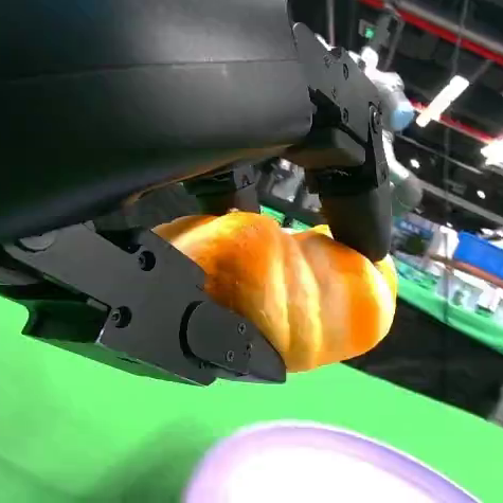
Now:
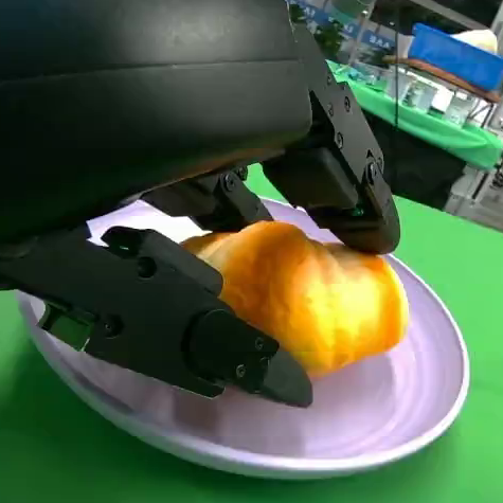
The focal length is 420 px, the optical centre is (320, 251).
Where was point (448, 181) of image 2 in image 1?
[498, 381]
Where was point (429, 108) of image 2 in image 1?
[477, 307]
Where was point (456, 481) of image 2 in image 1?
out of view
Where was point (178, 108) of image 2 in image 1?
on the gripper
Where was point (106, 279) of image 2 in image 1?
on the gripper
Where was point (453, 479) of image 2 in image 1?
out of view
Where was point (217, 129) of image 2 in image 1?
on the gripper
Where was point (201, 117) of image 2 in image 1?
on the gripper
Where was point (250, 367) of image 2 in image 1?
on the gripper
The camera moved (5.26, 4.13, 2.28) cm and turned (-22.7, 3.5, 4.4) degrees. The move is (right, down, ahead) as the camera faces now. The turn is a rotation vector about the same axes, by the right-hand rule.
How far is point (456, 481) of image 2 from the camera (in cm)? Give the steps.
Same point in image 1: out of view, so can't triangulate
Depth by eye ~ 15.3 cm
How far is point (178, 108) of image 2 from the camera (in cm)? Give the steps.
Same point in image 1: it moves with the camera, so can't triangulate
Depth by eye ~ 6.4 cm
